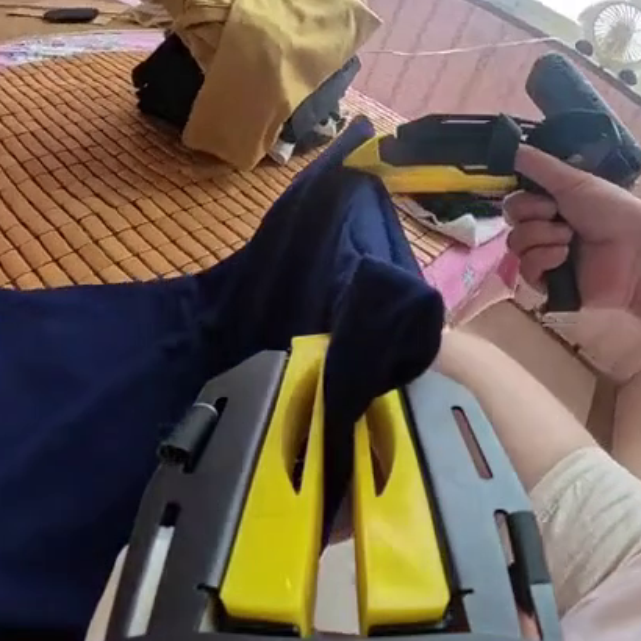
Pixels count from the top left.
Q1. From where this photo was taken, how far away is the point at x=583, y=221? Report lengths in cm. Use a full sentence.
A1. Seen from the camera, the point at x=583, y=221 lies at a depth of 22.4 cm.

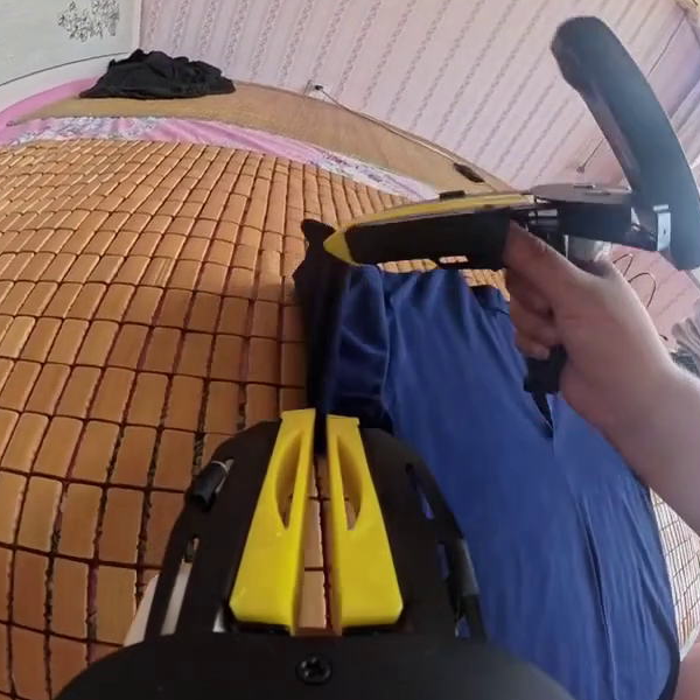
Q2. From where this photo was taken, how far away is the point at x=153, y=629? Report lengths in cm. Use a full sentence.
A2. Seen from the camera, the point at x=153, y=629 lies at a depth of 4.2 cm.

